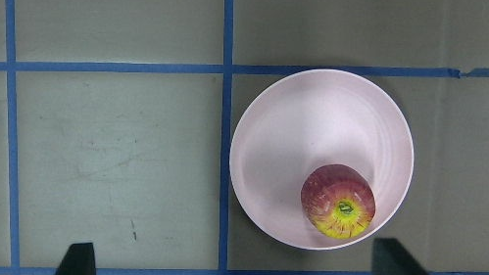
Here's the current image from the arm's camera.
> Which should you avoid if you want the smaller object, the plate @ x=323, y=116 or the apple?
the plate
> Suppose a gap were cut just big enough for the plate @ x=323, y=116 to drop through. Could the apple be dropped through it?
yes
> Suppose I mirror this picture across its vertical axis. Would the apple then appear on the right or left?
left
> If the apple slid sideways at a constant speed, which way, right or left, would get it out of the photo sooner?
right
